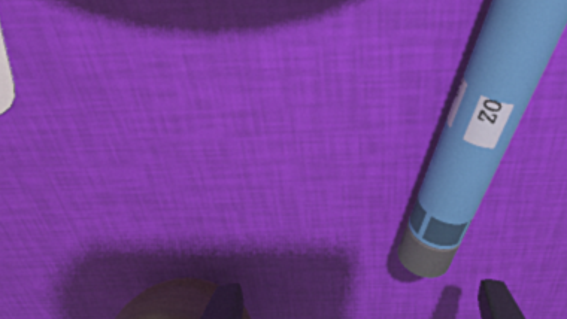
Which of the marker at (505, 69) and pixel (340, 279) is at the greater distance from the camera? pixel (340, 279)
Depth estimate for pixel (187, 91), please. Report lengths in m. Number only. 0.130
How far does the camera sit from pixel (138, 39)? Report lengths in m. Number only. 0.123
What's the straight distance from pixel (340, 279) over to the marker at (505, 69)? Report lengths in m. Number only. 0.088
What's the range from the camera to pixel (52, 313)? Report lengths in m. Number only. 0.188
